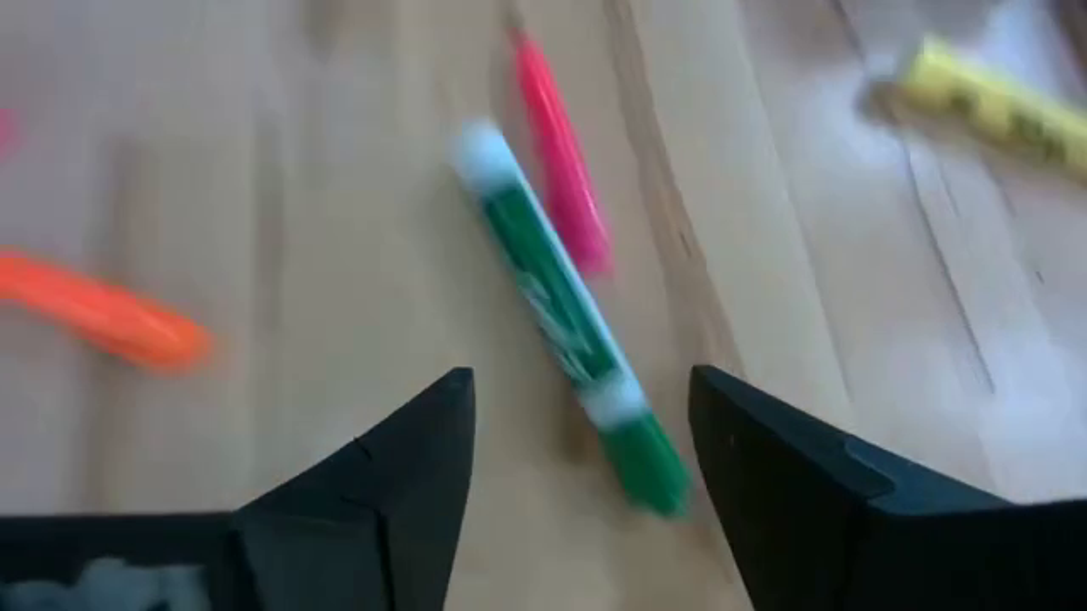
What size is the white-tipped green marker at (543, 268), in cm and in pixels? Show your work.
True span: about 13.5 cm
Endpoints: (467, 122), (673, 514)
Span in pixels = sqrt((673 - 467)^2 + (514 - 122)^2) = 443 px
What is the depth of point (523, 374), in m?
0.162
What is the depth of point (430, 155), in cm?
17.8
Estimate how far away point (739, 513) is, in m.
0.087
